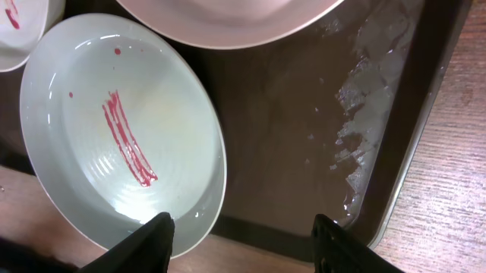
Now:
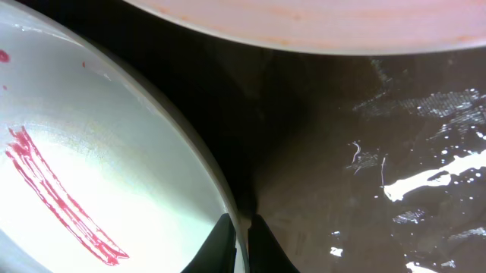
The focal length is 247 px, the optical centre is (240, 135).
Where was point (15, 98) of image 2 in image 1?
[93, 87]
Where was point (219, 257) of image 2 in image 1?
on the gripper
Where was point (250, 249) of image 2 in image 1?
on the gripper
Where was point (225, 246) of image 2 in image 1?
on the gripper
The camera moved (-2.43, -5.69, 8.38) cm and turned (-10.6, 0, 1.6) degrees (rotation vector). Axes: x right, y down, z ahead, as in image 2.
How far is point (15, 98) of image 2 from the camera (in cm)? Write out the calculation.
Same point in image 1: (93, 87)
Lens distortion: small
With the camera's turn undone = (93, 87) rotated by (10.6, 0, -1.6) degrees = (83, 42)
Shift in x = 83 - 15 = 68 px
Pixels from centre = 83 - 240 = -157 px
Depth = (focal length * move right - pixels from centre * move ahead) / shift = (247 * (-2.43) - (-157) * 8.38) / 68 = (-600.21 - (-1315.66)) / 68 = 715.45 / 68 = 10.5 cm
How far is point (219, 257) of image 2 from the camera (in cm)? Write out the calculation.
Same point in image 1: it moves with the camera, so can't triangulate
Depth ~ 6.1 cm
